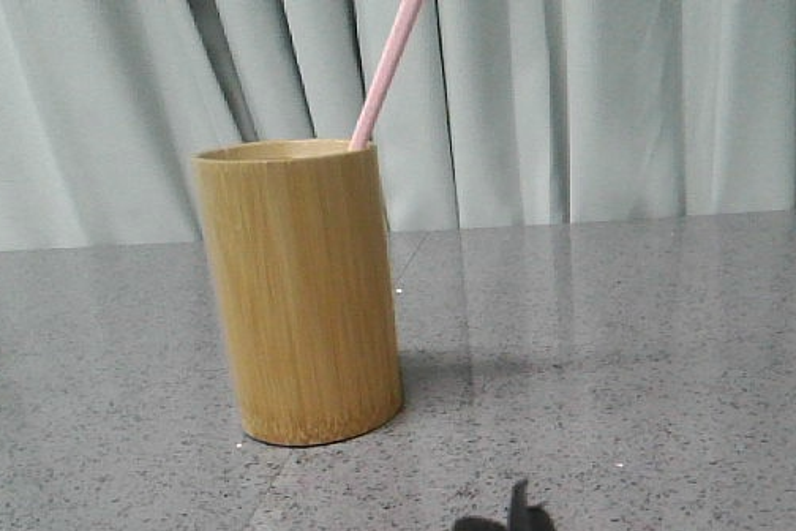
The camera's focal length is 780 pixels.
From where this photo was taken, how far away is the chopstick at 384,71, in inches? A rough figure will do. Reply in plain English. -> The camera sees the chopstick at 384,71 at a depth of 13 inches.
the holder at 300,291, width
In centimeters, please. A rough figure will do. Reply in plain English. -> The holder at 300,291 is approximately 8 centimeters in width.
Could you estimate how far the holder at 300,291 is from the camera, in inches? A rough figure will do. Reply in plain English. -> Relative to the camera, the holder at 300,291 sits at a depth of 13 inches.
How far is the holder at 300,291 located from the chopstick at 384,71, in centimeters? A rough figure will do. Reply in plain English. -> Measured point to point, the holder at 300,291 and the chopstick at 384,71 are 10 centimeters apart.
